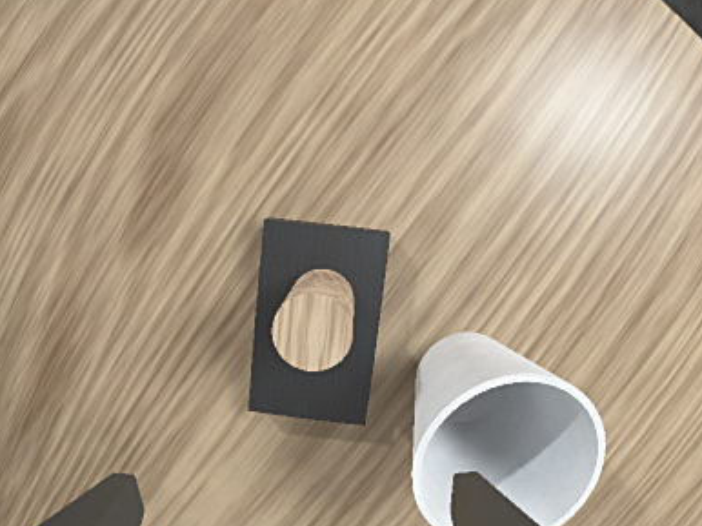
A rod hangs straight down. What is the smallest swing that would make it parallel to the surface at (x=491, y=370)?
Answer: 6°
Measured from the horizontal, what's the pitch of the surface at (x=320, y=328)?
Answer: 0°
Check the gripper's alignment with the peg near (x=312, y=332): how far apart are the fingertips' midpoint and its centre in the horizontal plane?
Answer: 0.2 inches
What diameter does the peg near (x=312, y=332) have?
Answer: 1.2 inches
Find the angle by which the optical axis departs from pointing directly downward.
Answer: 8°
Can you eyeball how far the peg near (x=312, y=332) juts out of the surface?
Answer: 2.5 inches
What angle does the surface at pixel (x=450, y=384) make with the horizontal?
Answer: 83°
